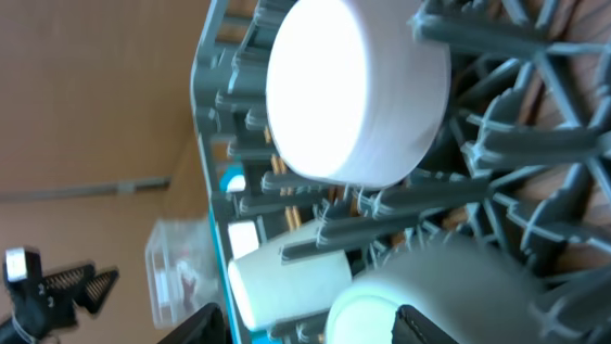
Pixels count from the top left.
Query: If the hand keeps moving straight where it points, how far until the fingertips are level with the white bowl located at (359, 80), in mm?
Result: 87 mm
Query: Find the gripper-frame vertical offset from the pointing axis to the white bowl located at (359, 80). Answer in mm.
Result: 52 mm up
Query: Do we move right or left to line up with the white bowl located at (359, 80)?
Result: Right
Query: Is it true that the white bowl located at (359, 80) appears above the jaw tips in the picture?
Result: Yes
